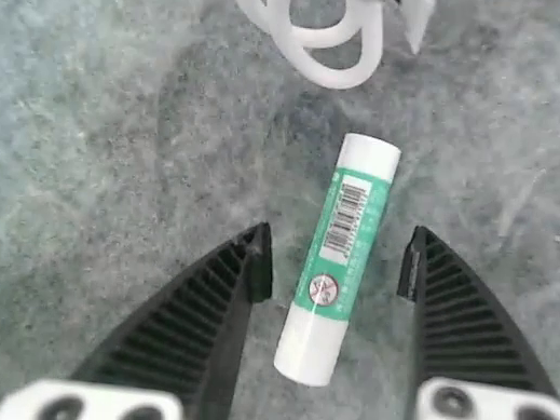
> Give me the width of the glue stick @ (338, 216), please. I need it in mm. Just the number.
19
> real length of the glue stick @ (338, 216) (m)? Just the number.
0.080
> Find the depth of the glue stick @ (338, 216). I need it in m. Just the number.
0.155
